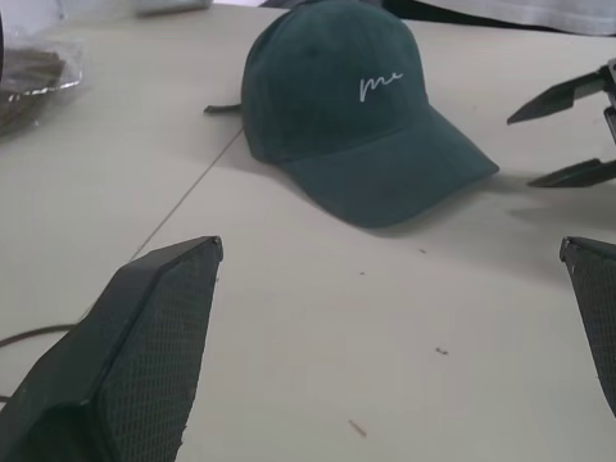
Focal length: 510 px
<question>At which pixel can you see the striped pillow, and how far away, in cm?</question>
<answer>I can't spot any striped pillow.</answer>
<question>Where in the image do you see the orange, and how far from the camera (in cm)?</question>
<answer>The camera can't see the orange from here.</answer>
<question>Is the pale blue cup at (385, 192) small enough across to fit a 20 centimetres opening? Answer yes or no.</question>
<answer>I can't spot any pale blue cup.</answer>
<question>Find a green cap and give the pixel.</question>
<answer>(347, 112)</answer>
